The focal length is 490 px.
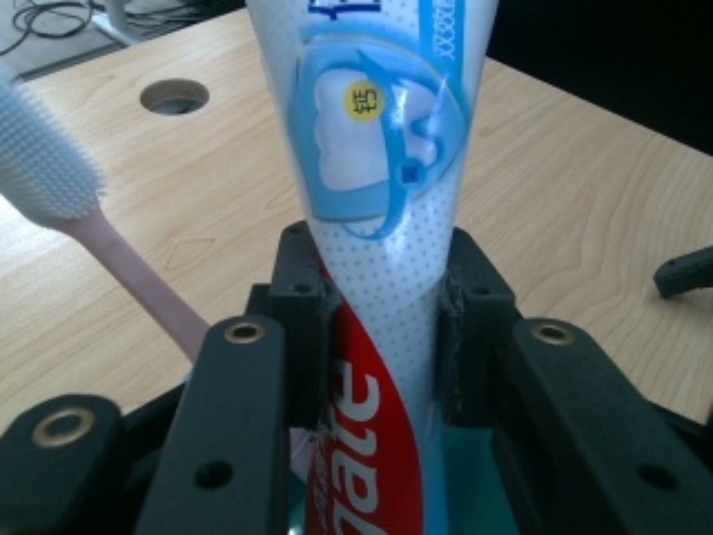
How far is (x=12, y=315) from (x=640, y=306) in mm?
323

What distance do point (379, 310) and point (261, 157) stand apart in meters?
0.254

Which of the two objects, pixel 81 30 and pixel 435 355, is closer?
pixel 435 355

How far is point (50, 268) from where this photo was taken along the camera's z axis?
0.240 metres

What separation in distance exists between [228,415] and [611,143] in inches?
15.66

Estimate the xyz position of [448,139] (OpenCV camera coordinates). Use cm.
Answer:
(1.6, -2.2, 8.3)

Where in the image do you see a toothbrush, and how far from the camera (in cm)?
(14,143), 7.9 cm

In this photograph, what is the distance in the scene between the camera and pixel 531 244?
0.962 ft

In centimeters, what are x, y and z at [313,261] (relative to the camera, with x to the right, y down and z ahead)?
(-0.8, -0.1, 9.1)

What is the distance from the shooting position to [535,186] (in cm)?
33.0

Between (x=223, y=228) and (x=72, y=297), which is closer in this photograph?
(x=72, y=297)

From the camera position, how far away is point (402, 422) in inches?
3.34

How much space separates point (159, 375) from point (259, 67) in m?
0.275

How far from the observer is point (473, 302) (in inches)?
3.13

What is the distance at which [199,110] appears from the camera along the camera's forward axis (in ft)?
1.124

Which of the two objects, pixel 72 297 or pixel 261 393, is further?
pixel 72 297

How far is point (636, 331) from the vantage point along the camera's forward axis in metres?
0.260

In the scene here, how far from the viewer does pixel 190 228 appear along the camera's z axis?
0.883 ft
